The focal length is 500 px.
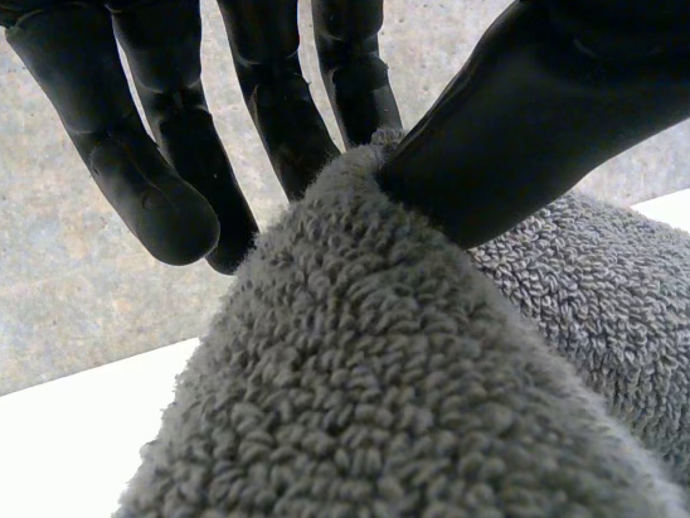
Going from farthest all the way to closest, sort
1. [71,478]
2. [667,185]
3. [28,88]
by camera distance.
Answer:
1. [667,185]
2. [28,88]
3. [71,478]

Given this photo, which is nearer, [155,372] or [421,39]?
[155,372]

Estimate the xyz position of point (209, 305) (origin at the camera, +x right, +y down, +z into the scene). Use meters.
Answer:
(-0.173, 0.060, 0.623)

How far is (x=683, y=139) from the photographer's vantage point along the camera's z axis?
0.84 metres

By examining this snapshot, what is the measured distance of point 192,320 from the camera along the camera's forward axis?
619mm

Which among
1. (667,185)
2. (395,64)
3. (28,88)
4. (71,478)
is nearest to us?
(71,478)

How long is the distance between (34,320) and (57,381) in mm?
77

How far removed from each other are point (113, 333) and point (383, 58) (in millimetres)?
487

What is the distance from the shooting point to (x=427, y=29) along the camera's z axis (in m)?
0.66

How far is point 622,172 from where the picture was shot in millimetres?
811

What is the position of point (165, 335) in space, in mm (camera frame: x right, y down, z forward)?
(-227, 97, 611)

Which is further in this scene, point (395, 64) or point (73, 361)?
point (395, 64)

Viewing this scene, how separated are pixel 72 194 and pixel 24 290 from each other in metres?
0.12

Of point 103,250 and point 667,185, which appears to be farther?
point 667,185

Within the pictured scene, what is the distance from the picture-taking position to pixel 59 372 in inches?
22.66

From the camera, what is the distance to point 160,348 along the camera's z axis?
60.9cm

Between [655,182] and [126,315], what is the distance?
84.2 centimetres

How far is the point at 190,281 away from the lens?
0.61m

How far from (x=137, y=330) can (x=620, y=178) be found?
0.76 metres

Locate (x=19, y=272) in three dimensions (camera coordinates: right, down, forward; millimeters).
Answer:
(-373, 16, 547)

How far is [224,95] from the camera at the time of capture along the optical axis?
1.938 feet

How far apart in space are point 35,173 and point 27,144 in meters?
0.03

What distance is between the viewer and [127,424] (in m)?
0.44
